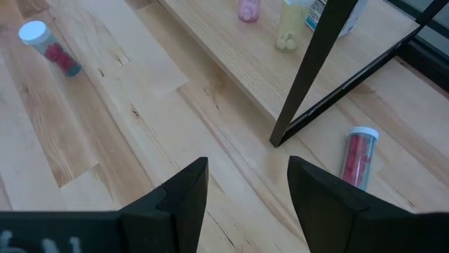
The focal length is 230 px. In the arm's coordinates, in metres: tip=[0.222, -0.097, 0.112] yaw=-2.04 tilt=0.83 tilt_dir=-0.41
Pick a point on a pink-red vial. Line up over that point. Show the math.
Pink-red vial: pixel (36, 36)
Where the gripper would land: (245, 204)
Offset right in the image ≈ -0.207 m
Offset up in the image ≈ 0.150 m
Image right, in the arm's axes = (cos(yaw), sin(yaw)) = (cos(-2.04), sin(-2.04)) = (-0.452, -0.892)
Image up, in the arm's axes = (-sin(yaw), cos(yaw)) = (0.892, -0.452)
Move = offset right × image right + offset up × image up = -0.207 × (-0.452, -0.892) + 0.150 × (0.892, -0.452) = (0.227, 0.117) m
Goal = tip + move = (0.222, -0.097) + (0.227, 0.117) = (0.449, 0.020) m
Distance to move = √(0.227² + 0.117²) = 0.255 m
Already lined up (within 0.02 m)? 0.255 ≥ 0.02, so no
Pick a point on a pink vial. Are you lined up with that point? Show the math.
Pink vial: pixel (363, 135)
Where the gripper would land: (245, 204)
Offset right in the image ≈ 0.115 m
Offset up in the image ≈ 0.060 m
Image right, in the arm's axes = (cos(yaw), sin(yaw)) = (cos(-2.04), sin(-2.04)) = (-0.452, -0.892)
Image up, in the arm's axes = (-sin(yaw), cos(yaw)) = (0.892, -0.452)
Move = offset right × image right + offset up × image up = 0.115 × (-0.452, -0.892) + 0.060 × (0.892, -0.452) = (0.002, -0.130) m
Goal = tip + move = (0.222, -0.097) + (0.002, -0.130) = (0.224, -0.227) m
Distance to move = √(0.002² + (-0.130)²) = 0.130 m
Lined up (within 0.02 m)? 0.130 ≥ 0.02, so no
